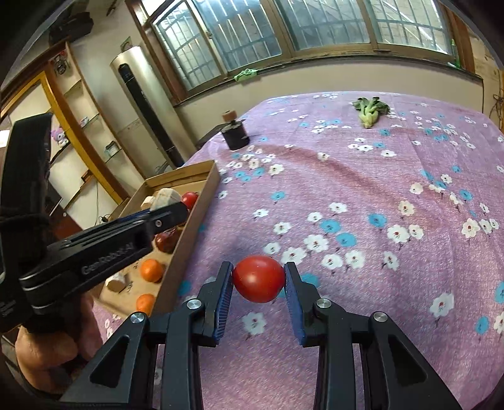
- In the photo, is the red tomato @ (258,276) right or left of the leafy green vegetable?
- left
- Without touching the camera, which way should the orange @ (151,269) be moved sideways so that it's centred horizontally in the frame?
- right
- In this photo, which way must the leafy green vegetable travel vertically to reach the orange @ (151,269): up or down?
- down
